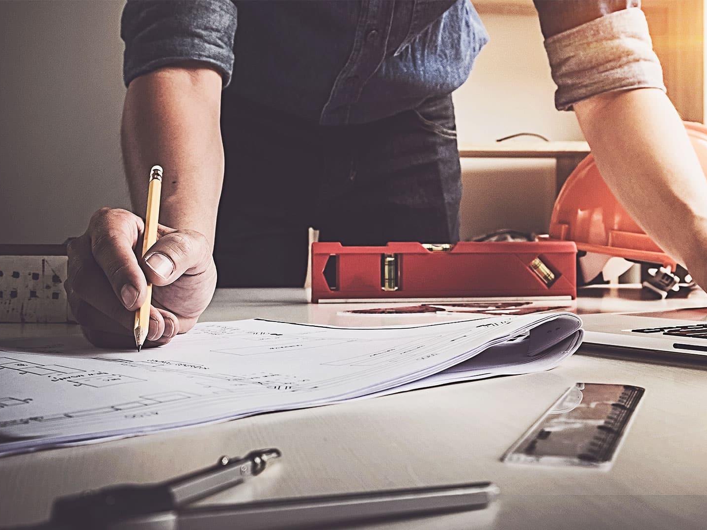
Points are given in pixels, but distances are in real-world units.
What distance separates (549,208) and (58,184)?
1.31m

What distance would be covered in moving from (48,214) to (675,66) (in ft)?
5.59

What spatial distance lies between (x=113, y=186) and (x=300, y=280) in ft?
2.54

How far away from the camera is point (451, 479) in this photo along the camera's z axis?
209 mm

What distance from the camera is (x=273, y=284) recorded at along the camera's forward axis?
3.96 ft

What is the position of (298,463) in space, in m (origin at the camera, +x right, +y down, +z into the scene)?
(-0.02, 0.06, 0.23)

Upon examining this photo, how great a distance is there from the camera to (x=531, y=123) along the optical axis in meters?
2.02

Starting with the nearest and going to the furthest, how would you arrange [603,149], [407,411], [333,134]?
[407,411] < [603,149] < [333,134]

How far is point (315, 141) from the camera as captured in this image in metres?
1.13

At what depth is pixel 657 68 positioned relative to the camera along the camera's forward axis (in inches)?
35.9

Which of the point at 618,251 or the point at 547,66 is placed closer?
the point at 618,251

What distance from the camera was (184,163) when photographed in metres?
0.70

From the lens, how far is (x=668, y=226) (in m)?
0.80

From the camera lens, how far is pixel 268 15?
39.4 inches

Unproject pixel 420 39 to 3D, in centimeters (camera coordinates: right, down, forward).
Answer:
(10, -34, 105)

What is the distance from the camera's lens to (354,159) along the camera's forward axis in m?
1.14

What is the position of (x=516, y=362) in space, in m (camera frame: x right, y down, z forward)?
(0.09, 0.06, 0.40)

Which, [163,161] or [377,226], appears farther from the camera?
[377,226]

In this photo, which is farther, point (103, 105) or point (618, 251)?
point (103, 105)

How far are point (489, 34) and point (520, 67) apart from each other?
0.13 m

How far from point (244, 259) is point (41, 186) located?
774 millimetres

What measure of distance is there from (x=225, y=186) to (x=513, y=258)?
54cm

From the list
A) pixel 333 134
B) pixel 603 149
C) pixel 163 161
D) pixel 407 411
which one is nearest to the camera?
pixel 407 411
